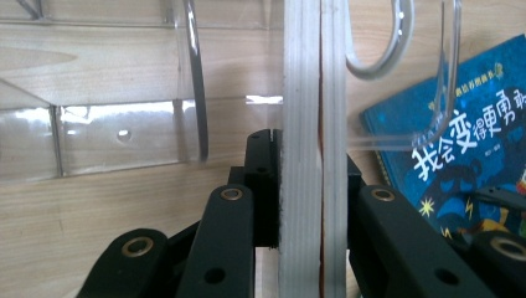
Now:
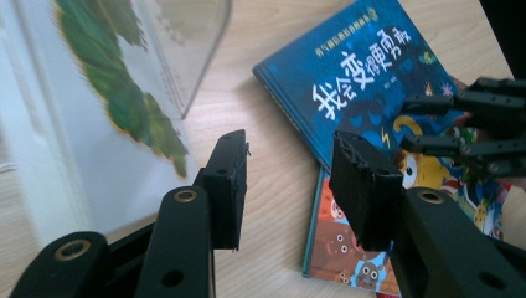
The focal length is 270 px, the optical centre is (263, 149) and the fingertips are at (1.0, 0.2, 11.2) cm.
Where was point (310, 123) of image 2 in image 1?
[402, 180]
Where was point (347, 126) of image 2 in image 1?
[437, 189]
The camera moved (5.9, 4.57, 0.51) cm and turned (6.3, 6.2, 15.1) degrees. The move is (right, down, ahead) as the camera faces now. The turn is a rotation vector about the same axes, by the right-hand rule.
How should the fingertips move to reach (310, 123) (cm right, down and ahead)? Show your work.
In image 1: (402, 180)
Lens distortion: small
Without the rotation = (402, 180) rotated by (-6.3, -6.2, -15.1) degrees = (375, 175)
Parallax in x = 375 − 310 = 65 px
Pixels from centre = 375 − 263 = 112 px
Depth = (focal length × move right − pixels from centre × move ahead) ÷ parallax = (270 × 5.9 − 112 × 0.51) ÷ 65 = (1593 − 57.12) ÷ 65 = 1535.88 ÷ 65 = 23.6 cm
Right of the camera = (x − centre x) × depth ÷ focal length = (310 − 263) × 23.6 ÷ 270 = 4.1 cm
Down from the camera = (y − centre y) × depth ÷ focal length = (123 − 149) × 23.6 ÷ 270 = -2.3 cm
From the fingertips = (right, down, depth) − fingertips = (4.1, -2.3, 23.6) − (1.0, 0.2, 11.2) = (3.1, -2.5, 12.4) cm
Between the fingers? no
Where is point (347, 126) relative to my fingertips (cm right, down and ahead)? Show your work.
In image 1: (437, 189)
Lens distortion: small
Without the rotation = (437, 189) rotated by (-6.3, -6.2, -15.1) degrees = (408, 175)
Parallax in x = 408 − 347 = 61 px
Pixels from centre = 408 − 263 = 145 px
Depth = (focal length × move right − pixels from centre × move ahead) ÷ parallax = (270 × 5.9 − 145 × 0.51) ÷ 61 = (1593 − 73.95) ÷ 61 = 1519.05 ÷ 61 = 24.9 cm
Right of the camera = (x − centre x) × depth ÷ focal length = (347 − 263) × 24.9 ÷ 270 = 7.7 cm
Down from the camera = (y − centre y) × depth ÷ focal length = (126 − 149) × 24.9 ÷ 270 = -2.1 cm
From the fingertips = (right, down, depth) − fingertips = (7.7, -2.1, 24.9) − (1.0, 0.2, 11.2) = (6.7, -2.3, 13.7) cm
Between the fingers? no
